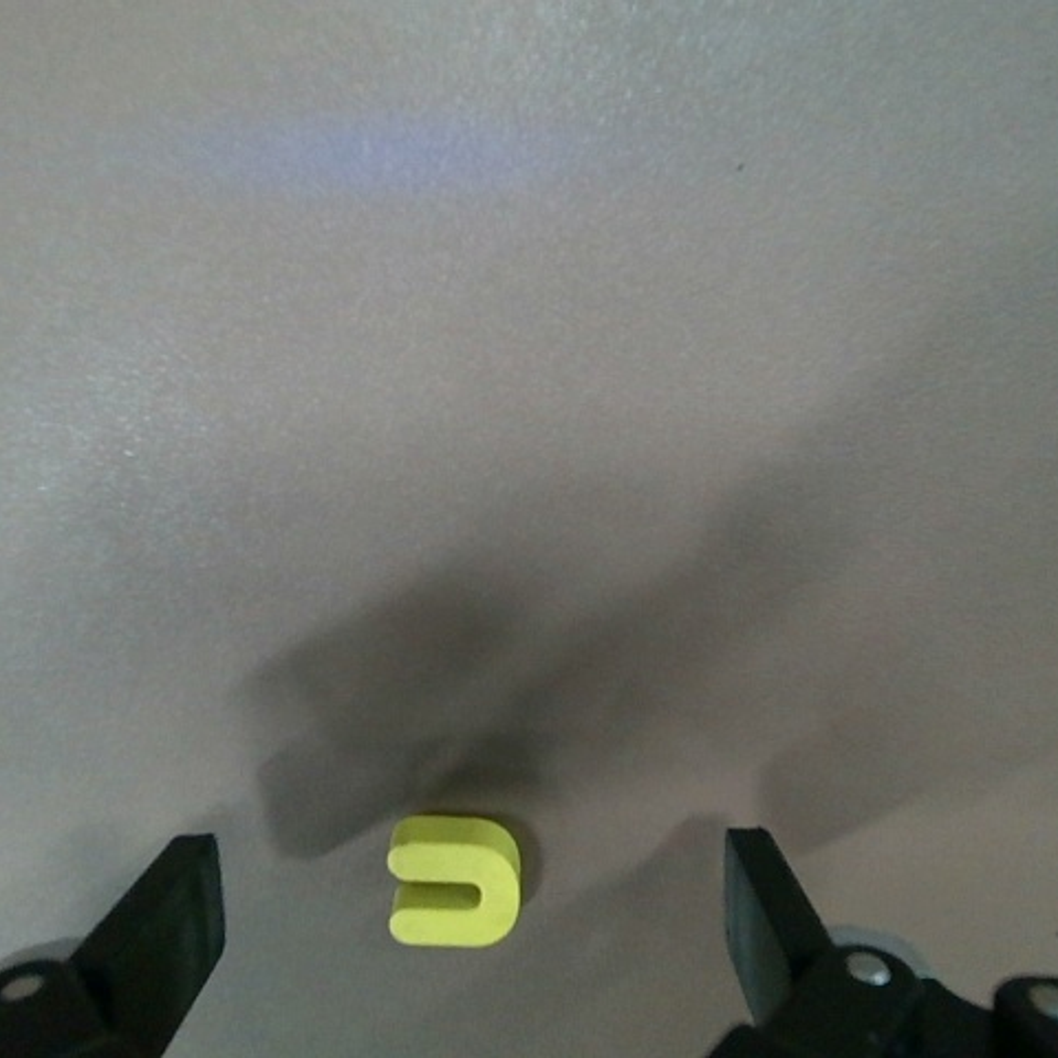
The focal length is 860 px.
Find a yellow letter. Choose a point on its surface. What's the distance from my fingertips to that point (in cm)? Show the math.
Where the fingertips would meet: pixel (475, 843), depth ≈ 16.4 cm
Yellow letter: pixel (452, 878), depth ≈ 15.2 cm
Forward = object depth - fingertip depth = 15.2 - 16.4 = -1.2 cm
Right of the fingertips ≈ -0.3 cm
Down from the fingertips ≈ 0.2 cm
Total distance = √(forward² + right² + down²) = √((-1.2)² + (-0.3)² + 0.2²) = 1.3 cm
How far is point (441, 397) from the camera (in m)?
0.14
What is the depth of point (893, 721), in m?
0.15
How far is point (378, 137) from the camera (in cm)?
12.5
